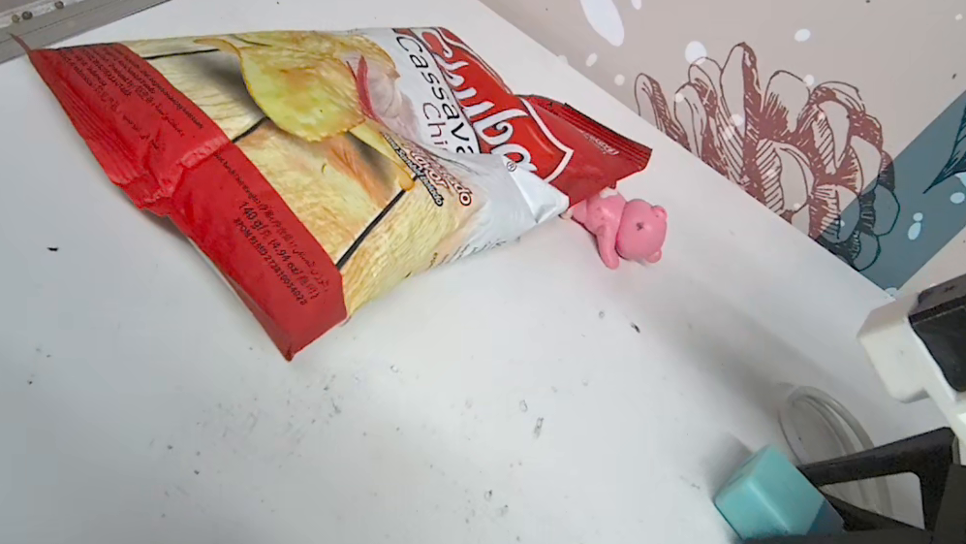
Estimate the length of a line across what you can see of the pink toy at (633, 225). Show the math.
Actual span ~ 4.7 cm
Endpoints: (591, 232), (666, 221)
Span in pixels = sqrt((666 - 591)**2 + (232 - 221)**2) = 76 px
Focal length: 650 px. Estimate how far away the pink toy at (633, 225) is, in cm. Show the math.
Depth = focal length * actual span / span in pixels = 650 * 4.7 / 76 = 40.2 cm
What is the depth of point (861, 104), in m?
0.557
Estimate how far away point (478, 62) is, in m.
0.419
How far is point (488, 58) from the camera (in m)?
0.525
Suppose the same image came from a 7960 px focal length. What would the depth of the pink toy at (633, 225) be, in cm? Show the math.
Depth = focal length * actual span / span in pixels = 7960 * 4.7 / 76 = 492.3 cm
